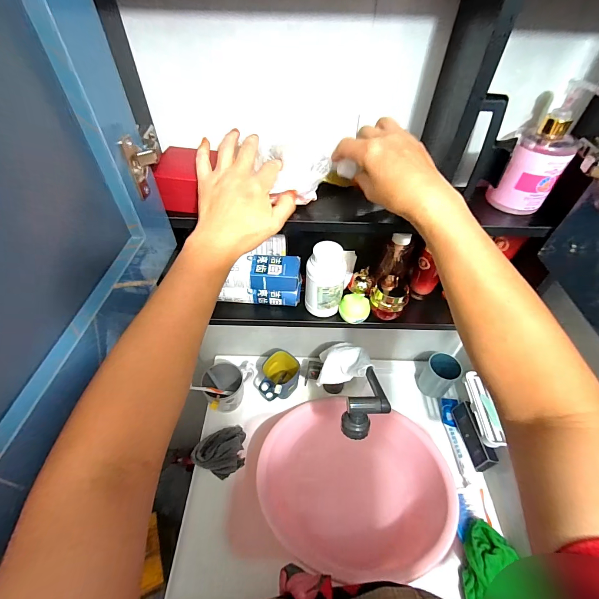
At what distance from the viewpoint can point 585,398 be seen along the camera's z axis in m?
0.25

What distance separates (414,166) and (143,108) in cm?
33.0

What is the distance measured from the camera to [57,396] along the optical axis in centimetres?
24.1

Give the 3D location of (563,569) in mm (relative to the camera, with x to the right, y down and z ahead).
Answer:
(158, 162, 189)

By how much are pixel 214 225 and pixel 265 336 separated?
574 mm

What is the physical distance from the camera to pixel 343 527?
65.1 cm

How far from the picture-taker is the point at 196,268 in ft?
1.02

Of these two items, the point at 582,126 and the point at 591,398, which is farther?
the point at 582,126

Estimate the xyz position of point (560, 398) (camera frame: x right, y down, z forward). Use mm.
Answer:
(208, 79, 253)

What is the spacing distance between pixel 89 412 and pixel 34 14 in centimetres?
27.5

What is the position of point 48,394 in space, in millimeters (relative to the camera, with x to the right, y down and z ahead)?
(-185, 70, 233)

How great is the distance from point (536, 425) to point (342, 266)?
29.4 centimetres

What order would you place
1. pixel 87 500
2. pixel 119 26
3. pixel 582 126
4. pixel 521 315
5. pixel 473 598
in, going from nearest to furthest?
pixel 87 500
pixel 521 315
pixel 119 26
pixel 582 126
pixel 473 598

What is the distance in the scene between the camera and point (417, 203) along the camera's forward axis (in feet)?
0.99

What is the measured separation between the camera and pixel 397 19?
0.33 meters

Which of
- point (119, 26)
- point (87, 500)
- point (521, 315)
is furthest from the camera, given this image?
point (119, 26)

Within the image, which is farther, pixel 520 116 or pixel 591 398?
pixel 520 116

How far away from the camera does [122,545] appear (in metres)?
0.20

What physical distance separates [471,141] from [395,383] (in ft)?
1.87

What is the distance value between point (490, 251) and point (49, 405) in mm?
383

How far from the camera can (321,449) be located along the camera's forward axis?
72.3 centimetres

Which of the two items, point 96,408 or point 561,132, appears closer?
point 96,408

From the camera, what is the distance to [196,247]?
32.5cm
